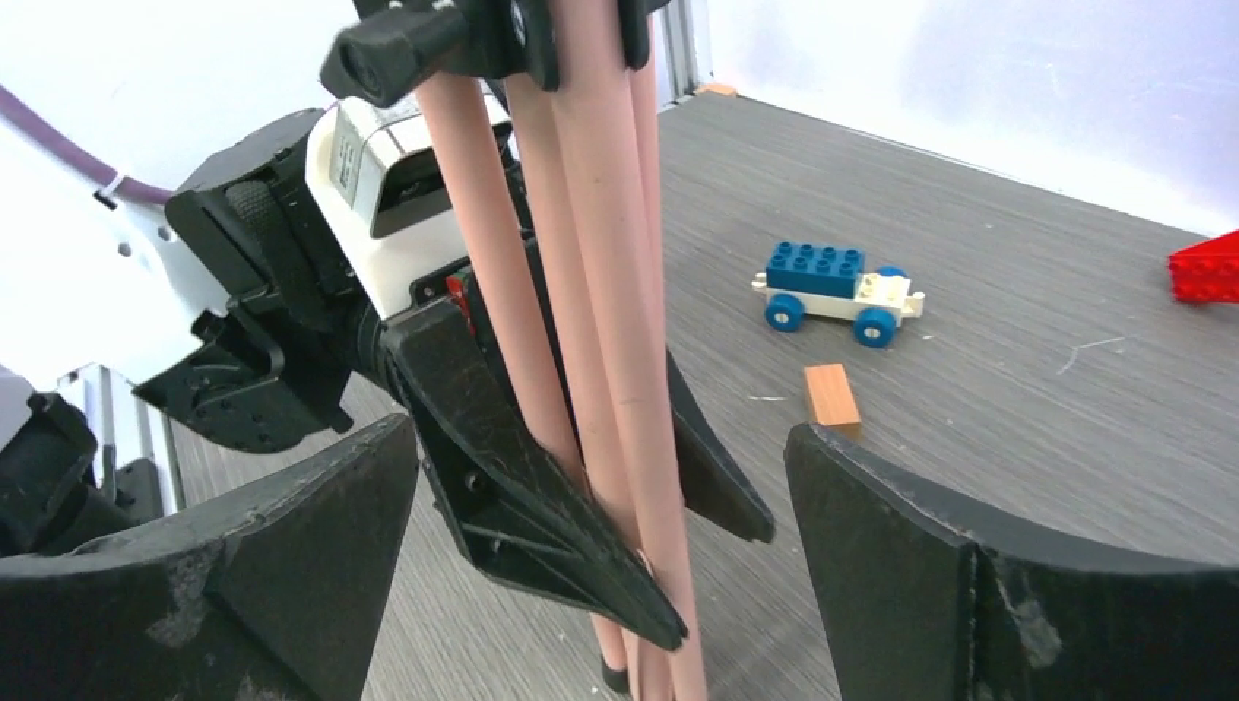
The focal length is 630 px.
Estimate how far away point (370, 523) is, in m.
0.123
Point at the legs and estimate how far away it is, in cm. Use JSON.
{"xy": [614, 336], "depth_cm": 14.3}
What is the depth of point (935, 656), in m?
0.083
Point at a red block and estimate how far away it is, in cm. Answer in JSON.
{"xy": [1206, 266], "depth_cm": 38.8}
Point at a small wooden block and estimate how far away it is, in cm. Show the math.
Location: (832, 396)
Opposite edges: (808, 406), (854, 397)
Size in the image = √((854 − 808)² + (406 − 397)²) = 47 px
True size ≈ 2.8 cm
Depth = focal length × true size / size in the image = 630 × 2.8 / 47 = 37.5 cm
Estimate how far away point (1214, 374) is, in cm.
37.3
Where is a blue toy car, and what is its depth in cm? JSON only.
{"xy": [839, 285], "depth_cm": 44.1}
